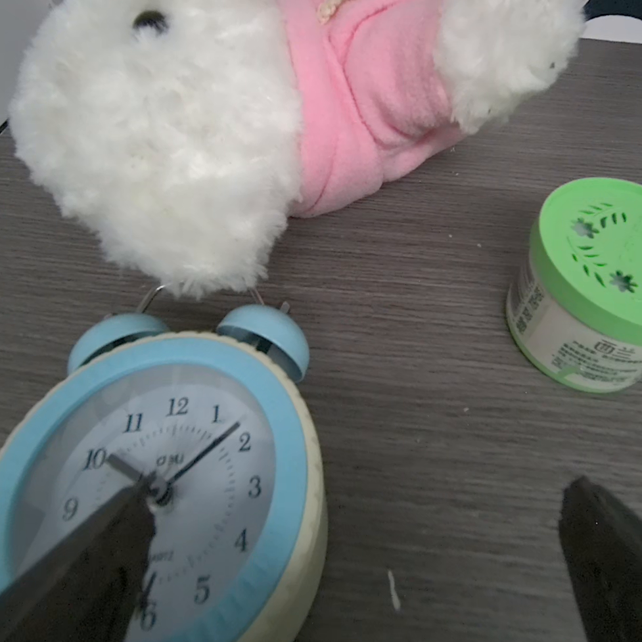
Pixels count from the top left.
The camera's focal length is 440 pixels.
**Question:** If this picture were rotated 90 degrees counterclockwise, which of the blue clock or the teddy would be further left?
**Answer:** the teddy

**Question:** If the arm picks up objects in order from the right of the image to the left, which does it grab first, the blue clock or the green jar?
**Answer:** the green jar

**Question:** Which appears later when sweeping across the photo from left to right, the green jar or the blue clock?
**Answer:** the green jar

